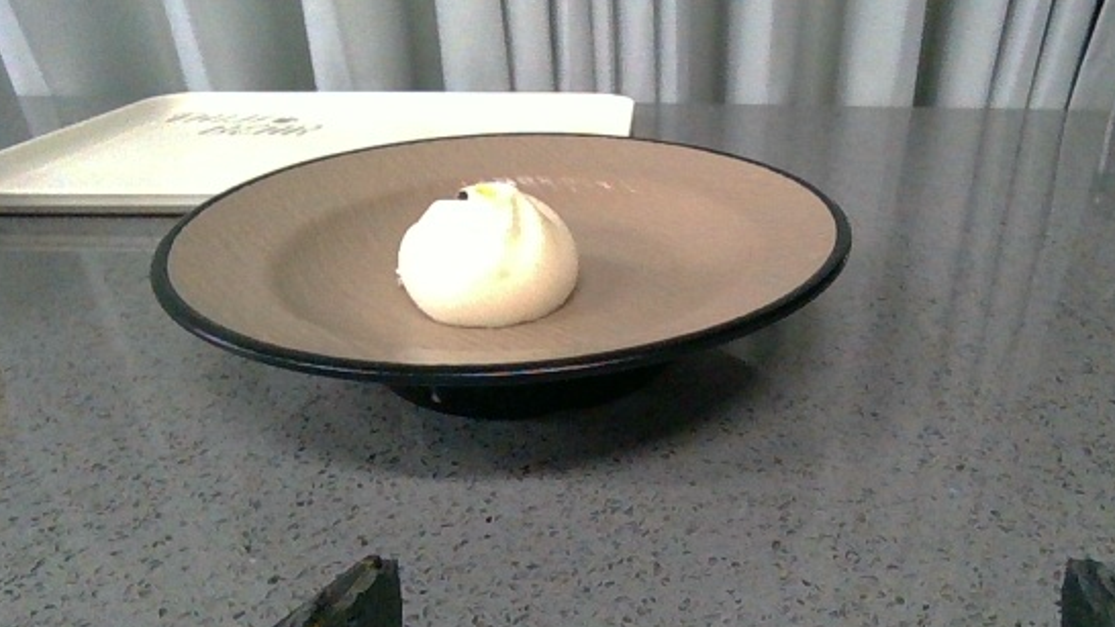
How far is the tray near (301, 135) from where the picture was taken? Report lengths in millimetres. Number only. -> 567
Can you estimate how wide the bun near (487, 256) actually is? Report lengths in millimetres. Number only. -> 57
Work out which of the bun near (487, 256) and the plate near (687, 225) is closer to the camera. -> bun
